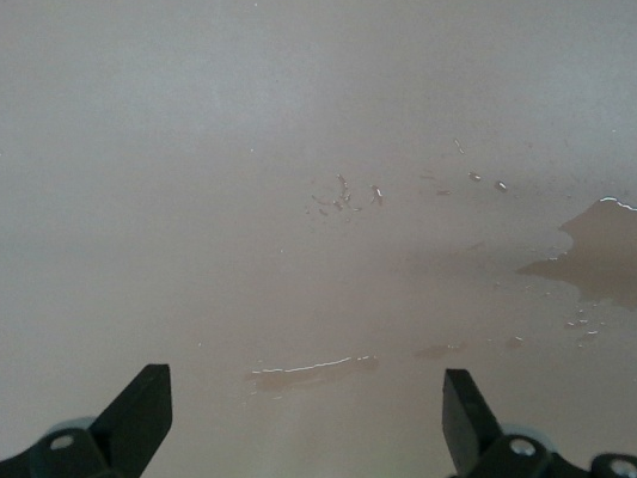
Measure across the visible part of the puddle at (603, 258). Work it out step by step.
Actual span ≈ 12.7 cm
Edge pixels: (588, 299), (623, 206)
Apparent span = √((623 − 588)² + (299 − 206)²) = 99 px
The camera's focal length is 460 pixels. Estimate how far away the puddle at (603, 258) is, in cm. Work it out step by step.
Distance from the camera = focal length × actual span / apparent span = 460 × 12.7 / 99 = 59.0 cm
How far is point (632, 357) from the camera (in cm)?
61.6
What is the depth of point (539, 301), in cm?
60.9
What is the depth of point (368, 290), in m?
0.622
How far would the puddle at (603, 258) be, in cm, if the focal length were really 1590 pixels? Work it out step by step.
Distance from the camera = focal length × actual span / apparent span = 1590 × 12.7 / 99 = 204.0 cm
